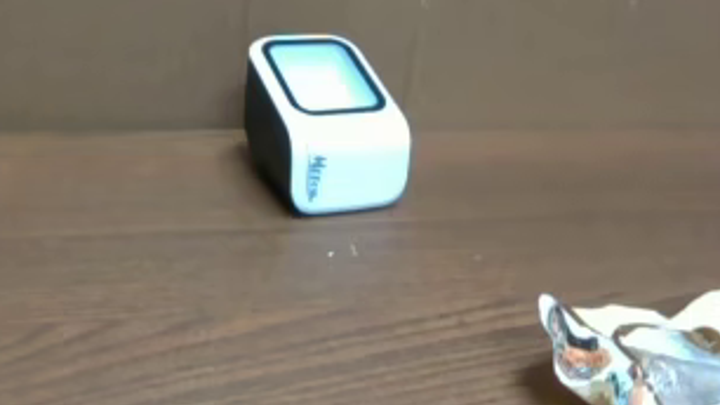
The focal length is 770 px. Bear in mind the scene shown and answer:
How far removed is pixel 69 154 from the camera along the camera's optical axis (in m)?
0.548

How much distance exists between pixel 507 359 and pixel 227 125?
32.9 centimetres

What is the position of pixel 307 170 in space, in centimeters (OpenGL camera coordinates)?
(-3.6, 2.0, -50.4)

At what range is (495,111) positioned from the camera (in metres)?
0.725

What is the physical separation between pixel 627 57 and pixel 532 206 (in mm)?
230

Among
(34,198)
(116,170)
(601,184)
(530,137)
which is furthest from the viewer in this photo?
(530,137)

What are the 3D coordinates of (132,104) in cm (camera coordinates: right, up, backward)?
(-18.6, 8.0, -60.8)

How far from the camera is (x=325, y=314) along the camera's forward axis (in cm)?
42.4

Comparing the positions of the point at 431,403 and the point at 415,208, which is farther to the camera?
the point at 415,208

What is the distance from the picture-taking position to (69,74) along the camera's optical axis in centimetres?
58.0

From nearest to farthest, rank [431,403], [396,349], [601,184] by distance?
[431,403], [396,349], [601,184]

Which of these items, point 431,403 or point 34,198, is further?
point 34,198

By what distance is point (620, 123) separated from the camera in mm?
774

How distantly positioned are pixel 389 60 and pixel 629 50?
0.225 metres

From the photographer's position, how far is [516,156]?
0.667 meters

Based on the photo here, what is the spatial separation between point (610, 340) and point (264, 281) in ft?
0.597

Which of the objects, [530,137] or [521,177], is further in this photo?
[530,137]

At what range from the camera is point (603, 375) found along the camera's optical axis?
372mm

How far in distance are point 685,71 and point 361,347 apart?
0.508 metres

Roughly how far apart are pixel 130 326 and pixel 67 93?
10.95 inches

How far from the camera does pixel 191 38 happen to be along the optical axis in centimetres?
60.0

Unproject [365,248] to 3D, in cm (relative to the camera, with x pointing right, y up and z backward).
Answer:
(0.2, -2.9, -49.4)

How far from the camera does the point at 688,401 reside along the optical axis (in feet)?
1.217
